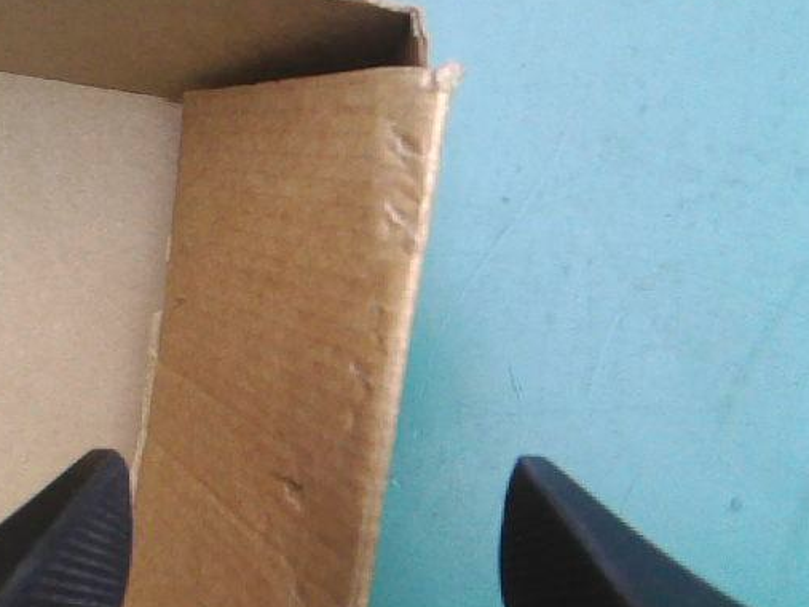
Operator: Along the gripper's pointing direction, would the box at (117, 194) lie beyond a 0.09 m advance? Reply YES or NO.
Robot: YES
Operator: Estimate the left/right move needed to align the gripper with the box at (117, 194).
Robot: 5.9 cm to the left
